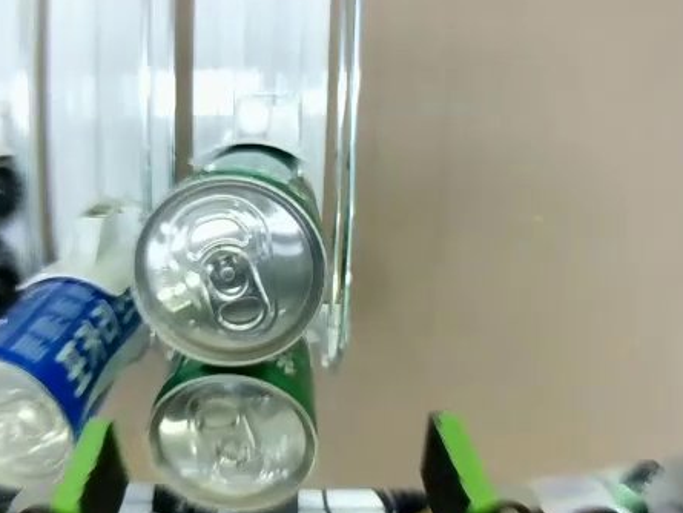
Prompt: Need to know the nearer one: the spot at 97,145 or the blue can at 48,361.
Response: The blue can at 48,361

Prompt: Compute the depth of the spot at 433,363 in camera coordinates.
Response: 32 centimetres

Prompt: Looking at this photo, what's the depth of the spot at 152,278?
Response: 14 centimetres

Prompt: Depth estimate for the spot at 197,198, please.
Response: 14 centimetres

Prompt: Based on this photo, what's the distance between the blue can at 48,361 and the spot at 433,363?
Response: 22 centimetres

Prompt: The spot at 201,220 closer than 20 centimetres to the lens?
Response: Yes

